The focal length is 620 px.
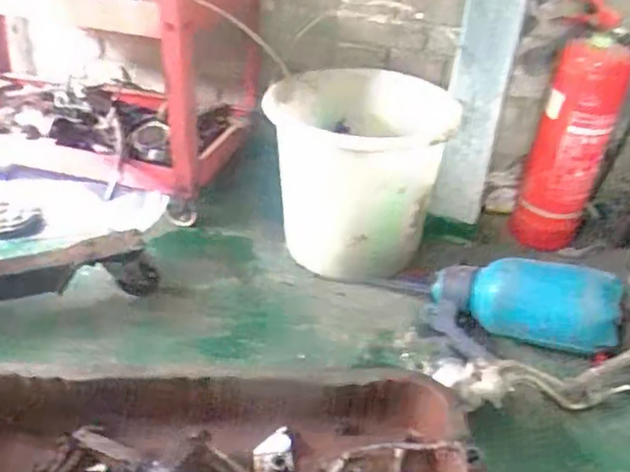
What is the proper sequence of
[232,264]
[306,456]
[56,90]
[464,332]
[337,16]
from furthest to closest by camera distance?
[56,90] > [337,16] > [232,264] > [464,332] > [306,456]

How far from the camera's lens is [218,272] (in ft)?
3.700

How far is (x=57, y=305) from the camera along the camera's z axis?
99.4 centimetres

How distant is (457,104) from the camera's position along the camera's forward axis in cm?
107.3

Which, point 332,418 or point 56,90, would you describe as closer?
point 332,418

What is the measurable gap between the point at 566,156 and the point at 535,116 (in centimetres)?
17.0

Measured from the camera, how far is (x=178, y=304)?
1.069 m

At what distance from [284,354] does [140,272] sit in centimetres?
27.8

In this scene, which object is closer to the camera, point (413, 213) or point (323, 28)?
point (413, 213)

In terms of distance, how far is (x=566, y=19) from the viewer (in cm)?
119.1

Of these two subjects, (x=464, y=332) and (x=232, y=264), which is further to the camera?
(x=232, y=264)

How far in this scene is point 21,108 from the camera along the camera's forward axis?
1290 millimetres

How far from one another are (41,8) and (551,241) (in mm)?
1042

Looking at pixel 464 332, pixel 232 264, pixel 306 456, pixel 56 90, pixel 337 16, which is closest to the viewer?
pixel 306 456

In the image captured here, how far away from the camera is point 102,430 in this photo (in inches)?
30.02

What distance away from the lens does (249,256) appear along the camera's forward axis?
117.5 centimetres

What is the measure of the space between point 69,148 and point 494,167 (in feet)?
2.843

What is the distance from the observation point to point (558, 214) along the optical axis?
3.937 feet

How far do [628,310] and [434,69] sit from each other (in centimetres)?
65.8

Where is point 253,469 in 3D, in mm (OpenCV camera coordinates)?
(-74, 282, 742)

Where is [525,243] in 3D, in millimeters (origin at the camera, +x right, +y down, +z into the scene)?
(426, 15, 1249)

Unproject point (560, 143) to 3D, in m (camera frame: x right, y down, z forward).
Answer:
(0.448, -0.169, 1.128)

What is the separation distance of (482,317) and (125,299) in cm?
58.4
